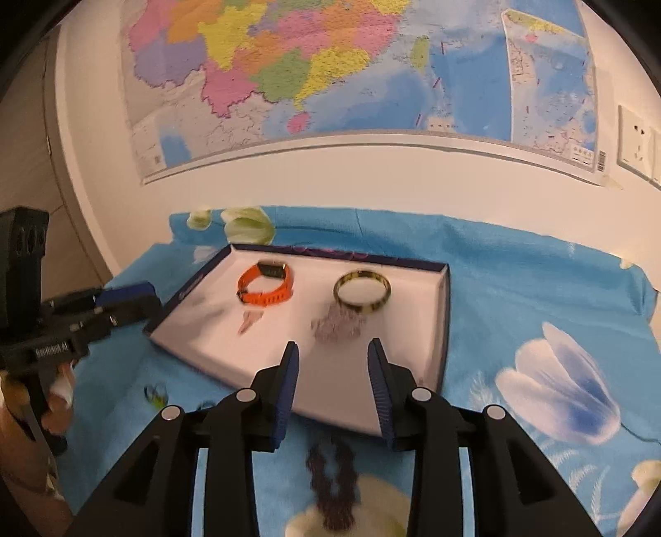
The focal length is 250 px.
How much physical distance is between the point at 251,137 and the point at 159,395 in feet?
1.230

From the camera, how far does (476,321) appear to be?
22.1 cm

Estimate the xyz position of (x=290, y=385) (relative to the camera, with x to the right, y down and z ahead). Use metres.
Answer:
(-0.016, 0.039, 0.092)

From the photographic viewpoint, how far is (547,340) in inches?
7.19

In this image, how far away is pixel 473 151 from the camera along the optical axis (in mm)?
239

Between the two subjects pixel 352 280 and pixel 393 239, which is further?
pixel 393 239

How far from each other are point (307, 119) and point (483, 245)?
0.288m

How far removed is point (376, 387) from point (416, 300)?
177mm

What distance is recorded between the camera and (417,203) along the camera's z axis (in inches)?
12.34

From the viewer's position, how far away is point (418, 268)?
0.265 metres

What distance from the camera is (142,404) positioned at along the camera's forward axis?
18.7cm

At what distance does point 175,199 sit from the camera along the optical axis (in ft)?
1.617

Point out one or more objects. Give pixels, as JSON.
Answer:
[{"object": "dark beaded strand", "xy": [335, 483]}]

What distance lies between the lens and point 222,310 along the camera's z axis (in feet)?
0.929

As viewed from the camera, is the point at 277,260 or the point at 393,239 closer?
the point at 277,260

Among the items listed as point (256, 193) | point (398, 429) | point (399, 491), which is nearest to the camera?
point (398, 429)

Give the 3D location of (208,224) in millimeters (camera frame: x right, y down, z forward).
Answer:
(-252, -124, 459)

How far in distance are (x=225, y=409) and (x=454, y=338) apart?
0.206 metres
